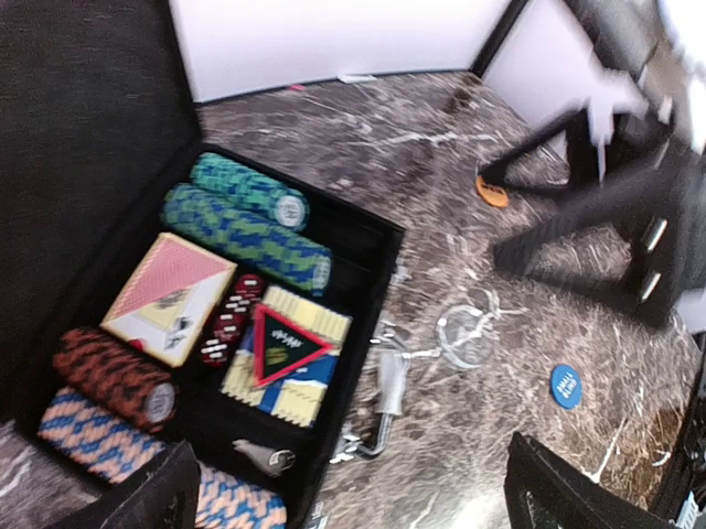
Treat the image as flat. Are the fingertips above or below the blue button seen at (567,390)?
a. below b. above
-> a
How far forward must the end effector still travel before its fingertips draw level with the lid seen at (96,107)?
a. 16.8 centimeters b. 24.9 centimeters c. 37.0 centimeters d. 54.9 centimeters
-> a
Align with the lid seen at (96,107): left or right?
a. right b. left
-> b
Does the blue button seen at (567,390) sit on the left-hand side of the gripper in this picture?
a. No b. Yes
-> a
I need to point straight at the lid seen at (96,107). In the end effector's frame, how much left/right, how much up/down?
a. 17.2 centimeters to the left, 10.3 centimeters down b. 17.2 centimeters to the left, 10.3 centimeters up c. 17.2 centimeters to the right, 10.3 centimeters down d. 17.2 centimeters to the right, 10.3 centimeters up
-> b
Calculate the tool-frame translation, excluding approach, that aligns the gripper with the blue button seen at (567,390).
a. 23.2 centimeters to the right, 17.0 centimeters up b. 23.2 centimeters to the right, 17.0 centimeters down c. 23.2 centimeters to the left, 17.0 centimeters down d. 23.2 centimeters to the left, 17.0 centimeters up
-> b
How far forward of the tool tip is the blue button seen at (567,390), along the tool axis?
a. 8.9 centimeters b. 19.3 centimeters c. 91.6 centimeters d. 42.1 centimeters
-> b
